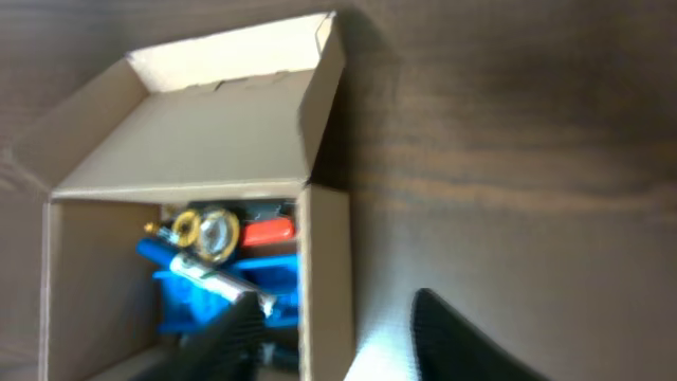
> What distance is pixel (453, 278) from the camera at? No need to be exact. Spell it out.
two hundred fifty-three millimetres
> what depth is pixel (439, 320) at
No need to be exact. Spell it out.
seventy-two millimetres
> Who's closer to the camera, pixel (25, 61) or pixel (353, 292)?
pixel (353, 292)
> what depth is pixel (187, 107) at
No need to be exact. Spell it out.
two hundred seventy-nine millimetres
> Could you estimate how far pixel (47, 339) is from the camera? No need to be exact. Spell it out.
two hundred twenty-nine millimetres
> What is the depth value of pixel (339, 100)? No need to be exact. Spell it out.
two hundred eighty-six millimetres
